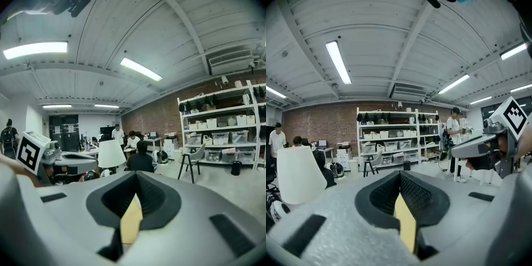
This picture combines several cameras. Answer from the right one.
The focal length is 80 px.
In this picture, how far from the camera is the spot at (342,99)? Answer in a sentence. The range from the camera to the spot at (342,99) is 2.53 m.
camera to the spot at (434,125) distance pls
Answer in a sentence. From where the picture was taken, the spot at (434,125) is about 3.19 m away.
Is the spot at (351,66) further back in the scene than the spot at (389,164)? True or false? False.
delta depth the spot at (404,103) vs the spot at (338,131)? Answer in a sentence. The front-to-back separation from the spot at (338,131) back to the spot at (404,103) is 0.81 m.
Between the spot at (338,131) and the spot at (434,125), how far is it? Answer in a sentence. The actual distance between the spot at (434,125) and the spot at (338,131) is close to 3.87 m.
does the spot at (409,122) exceed 1 m in distance from the camera
True or false? True.
